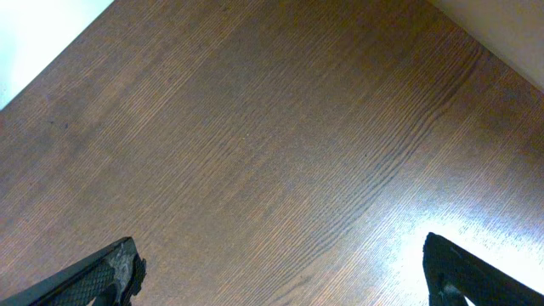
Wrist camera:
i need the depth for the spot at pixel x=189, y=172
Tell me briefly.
Approximately 33.6 centimetres.
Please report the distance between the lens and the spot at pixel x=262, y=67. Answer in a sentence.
It's about 35.4 centimetres away.
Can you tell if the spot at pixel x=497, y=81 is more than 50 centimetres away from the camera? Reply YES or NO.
NO
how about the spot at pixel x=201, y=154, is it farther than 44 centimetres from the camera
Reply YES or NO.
NO
